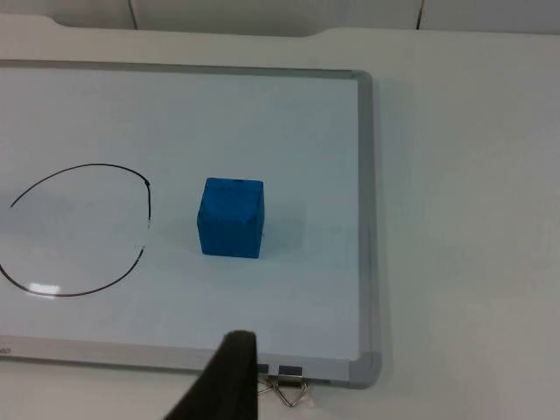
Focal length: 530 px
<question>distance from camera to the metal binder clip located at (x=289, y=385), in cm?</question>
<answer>Its depth is about 39.7 cm.</answer>
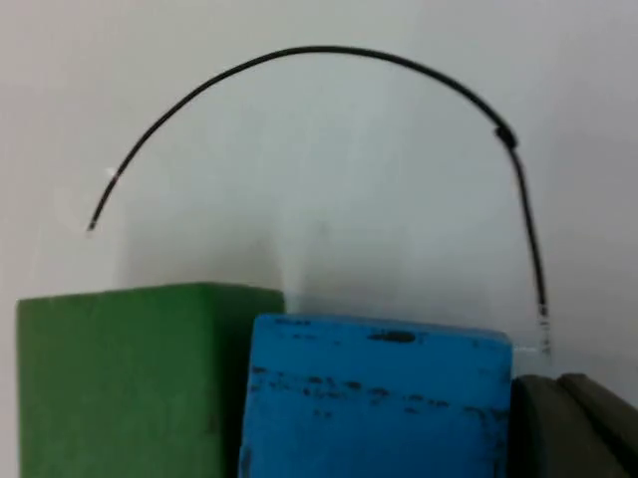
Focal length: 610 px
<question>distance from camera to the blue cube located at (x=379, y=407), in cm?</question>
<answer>Its depth is about 11.2 cm.</answer>
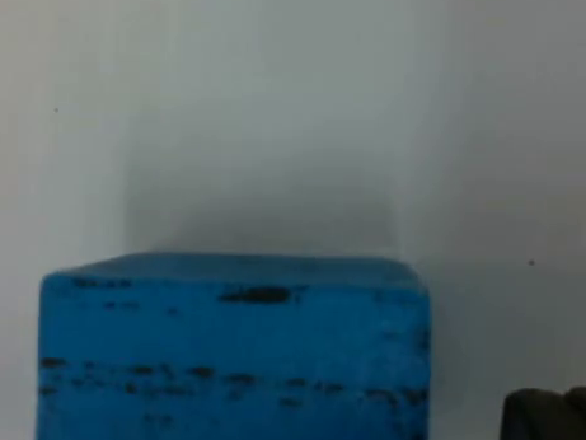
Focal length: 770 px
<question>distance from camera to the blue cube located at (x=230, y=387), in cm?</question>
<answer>Its depth is about 9.8 cm.</answer>
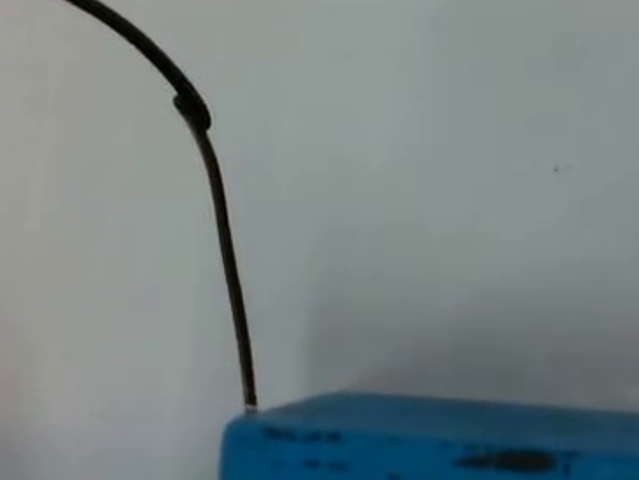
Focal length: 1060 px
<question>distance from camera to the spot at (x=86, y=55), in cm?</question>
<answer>Its depth is about 17.2 cm.</answer>
